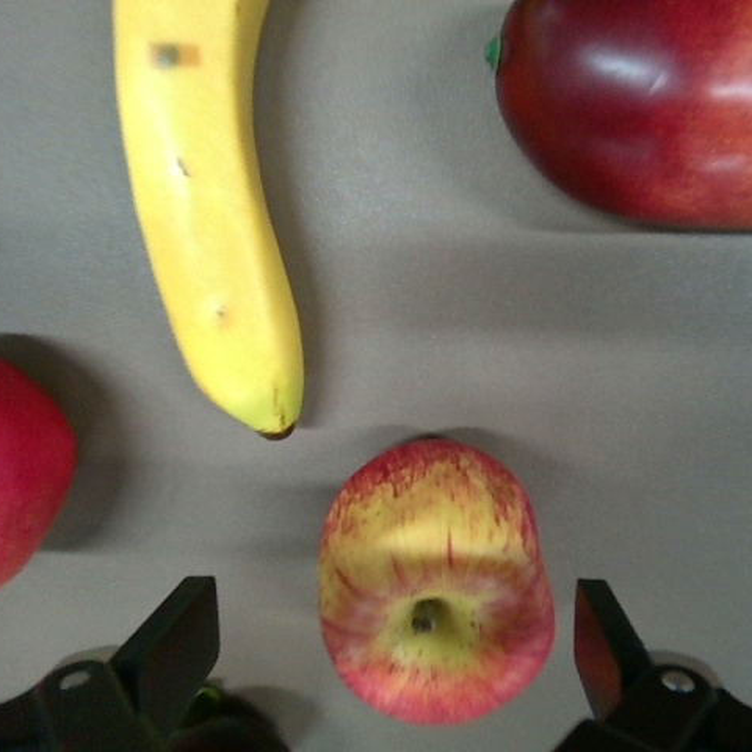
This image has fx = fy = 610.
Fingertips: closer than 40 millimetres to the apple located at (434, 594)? yes
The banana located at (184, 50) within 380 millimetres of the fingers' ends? yes
